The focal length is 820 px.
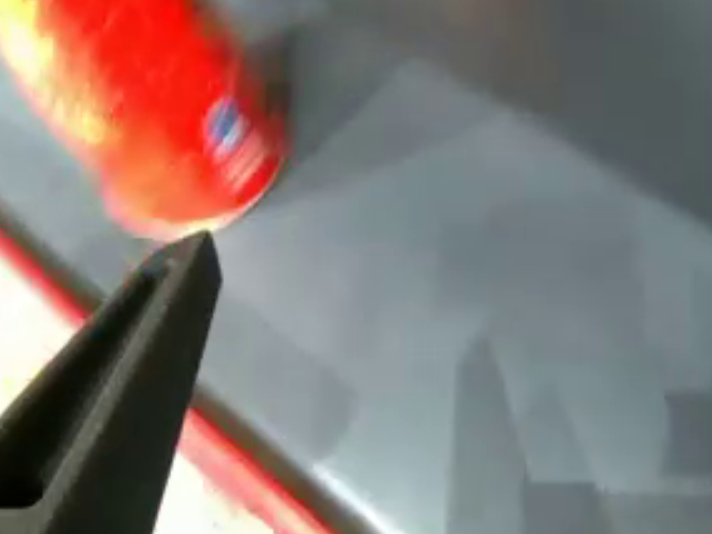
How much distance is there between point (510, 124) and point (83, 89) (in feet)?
0.472

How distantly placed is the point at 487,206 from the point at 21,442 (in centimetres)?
21.5

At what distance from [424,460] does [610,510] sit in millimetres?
58

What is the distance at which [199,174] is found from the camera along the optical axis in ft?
0.903

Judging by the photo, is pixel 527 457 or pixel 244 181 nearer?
pixel 527 457

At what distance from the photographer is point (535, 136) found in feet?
0.967

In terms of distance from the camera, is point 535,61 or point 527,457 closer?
point 527,457

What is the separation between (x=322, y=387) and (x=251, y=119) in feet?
0.303

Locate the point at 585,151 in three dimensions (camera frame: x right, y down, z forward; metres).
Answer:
(0.082, -0.042, 0.288)

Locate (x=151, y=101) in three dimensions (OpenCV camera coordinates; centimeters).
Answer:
(-5.7, -4.7, 24.5)

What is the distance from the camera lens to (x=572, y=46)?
12.18 inches

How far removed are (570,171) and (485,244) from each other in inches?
1.63

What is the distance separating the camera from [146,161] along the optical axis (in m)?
0.263

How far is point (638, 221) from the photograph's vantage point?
0.892 feet

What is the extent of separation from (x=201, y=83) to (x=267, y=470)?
0.389 feet

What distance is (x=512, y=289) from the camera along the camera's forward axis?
0.887 feet

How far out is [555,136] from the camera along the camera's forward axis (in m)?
0.293

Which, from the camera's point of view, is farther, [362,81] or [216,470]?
[362,81]

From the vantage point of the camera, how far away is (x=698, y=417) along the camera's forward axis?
9.41 inches

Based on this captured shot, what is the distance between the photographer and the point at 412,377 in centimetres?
26.3

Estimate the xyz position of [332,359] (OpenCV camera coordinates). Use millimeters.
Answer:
(-7, 30, 271)
